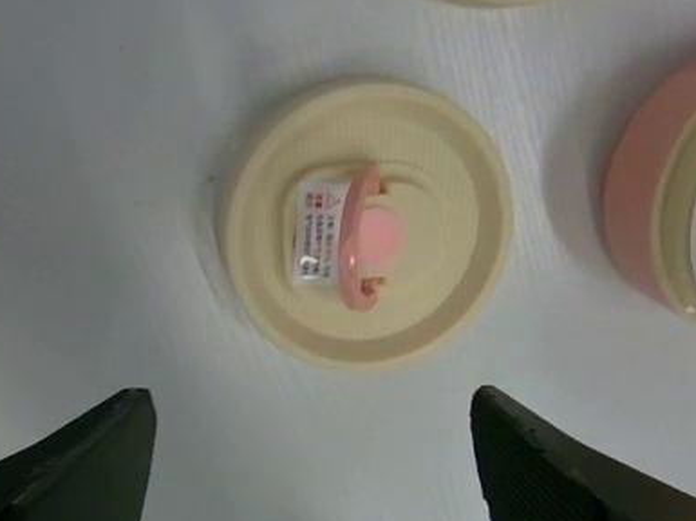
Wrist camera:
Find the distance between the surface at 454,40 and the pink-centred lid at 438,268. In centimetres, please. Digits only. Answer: 8.8
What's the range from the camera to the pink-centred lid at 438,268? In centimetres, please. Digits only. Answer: 29.3
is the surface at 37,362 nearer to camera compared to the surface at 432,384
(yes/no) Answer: Yes
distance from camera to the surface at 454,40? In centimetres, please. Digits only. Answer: 27.9
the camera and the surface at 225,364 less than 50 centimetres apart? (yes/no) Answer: Yes
